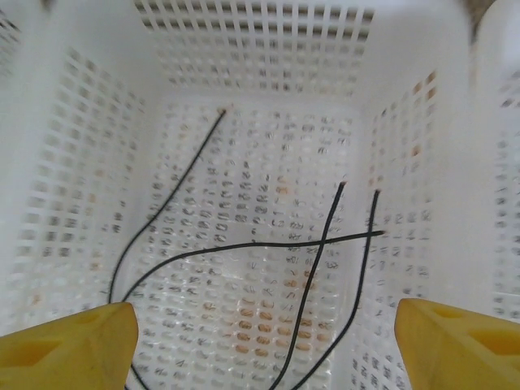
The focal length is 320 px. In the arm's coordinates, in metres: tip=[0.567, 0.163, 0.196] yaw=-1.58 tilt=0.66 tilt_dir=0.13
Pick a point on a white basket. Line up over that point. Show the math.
White basket: at (338, 91)
Where the gripper would land: (286, 282)
Offset right in the picture ≈ 0.051 m
Offset up in the picture ≈ 0.156 m
Picture right, in the arm's axes = (cos(yaw), sin(yaw)) = (cos(-1.58), sin(-1.58)) = (-0.009, -1.000)
Picture up, in the arm's axes = (-sin(yaw), cos(yaw)) = (1.000, -0.009)
Move = offset right · picture right + offset up · picture up = 0.051 · (-0.009, -1.000) + 0.156 · (1.000, -0.009) = (0.156, -0.052) m
New position = tip + move = (0.567, 0.163) + (0.156, -0.052) = (0.723, 0.111) m
Length of the move = √(0.156² + (-0.052)²) = 0.164 m
Lined up before the move (within 0.02 m)? 0.164 ≥ 0.02, so no
